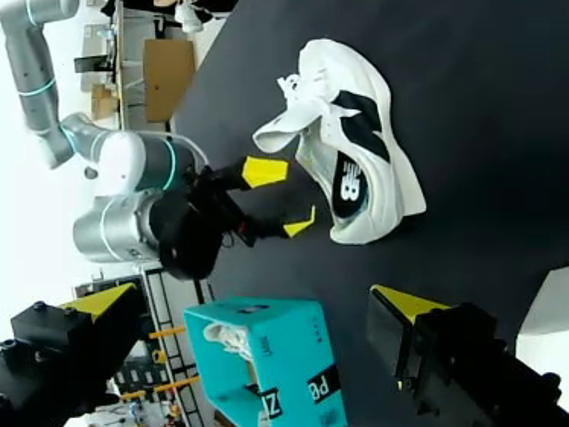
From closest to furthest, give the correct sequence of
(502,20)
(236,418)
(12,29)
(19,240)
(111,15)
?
1. (502,20)
2. (12,29)
3. (236,418)
4. (19,240)
5. (111,15)

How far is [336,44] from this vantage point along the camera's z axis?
38.4cm

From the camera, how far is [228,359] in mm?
847

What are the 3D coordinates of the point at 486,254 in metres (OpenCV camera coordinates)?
(0.227, 0.053, 0.310)

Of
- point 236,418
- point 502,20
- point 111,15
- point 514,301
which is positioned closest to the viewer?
point 502,20

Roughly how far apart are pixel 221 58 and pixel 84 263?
112.44 inches

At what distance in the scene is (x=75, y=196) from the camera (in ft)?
9.137

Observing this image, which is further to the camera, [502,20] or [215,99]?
[215,99]

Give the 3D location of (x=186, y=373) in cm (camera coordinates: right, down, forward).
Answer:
(-102.4, 180.1, 313.1)

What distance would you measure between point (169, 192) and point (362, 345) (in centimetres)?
38.4

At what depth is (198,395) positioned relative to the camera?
3.124 metres

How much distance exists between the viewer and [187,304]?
3.282 m

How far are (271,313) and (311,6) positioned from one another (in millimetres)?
535

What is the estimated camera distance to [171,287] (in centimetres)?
321.7

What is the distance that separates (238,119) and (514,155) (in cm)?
59.2

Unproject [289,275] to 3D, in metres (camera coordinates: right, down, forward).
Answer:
(0.012, 0.126, 0.641)

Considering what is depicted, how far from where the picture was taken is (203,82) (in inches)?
33.84

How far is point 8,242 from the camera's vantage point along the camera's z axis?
7.648 feet

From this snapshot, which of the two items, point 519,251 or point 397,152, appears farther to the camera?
point 397,152

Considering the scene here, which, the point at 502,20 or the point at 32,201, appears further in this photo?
the point at 32,201

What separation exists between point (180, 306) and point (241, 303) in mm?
2808

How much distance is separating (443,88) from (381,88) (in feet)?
0.275

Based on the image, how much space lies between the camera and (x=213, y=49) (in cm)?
77.5
